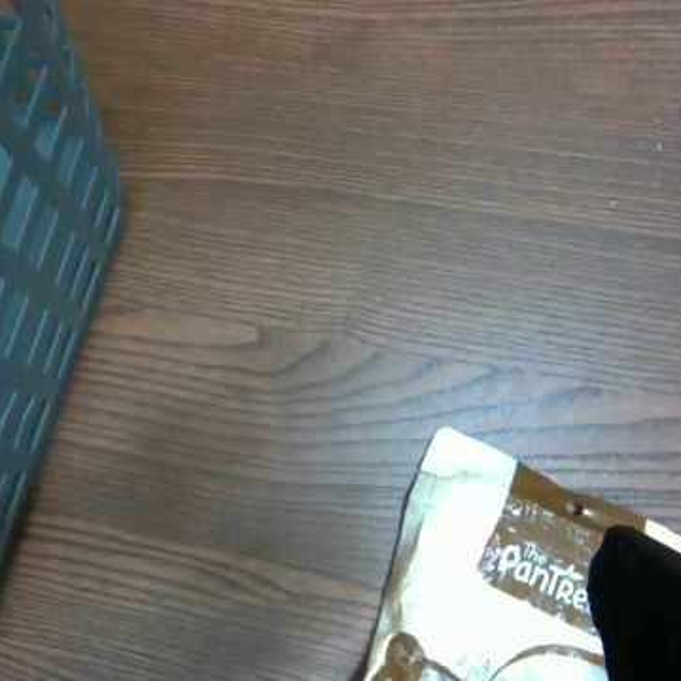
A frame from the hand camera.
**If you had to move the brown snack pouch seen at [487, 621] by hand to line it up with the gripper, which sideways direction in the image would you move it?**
left

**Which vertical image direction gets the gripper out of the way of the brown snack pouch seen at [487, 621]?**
up

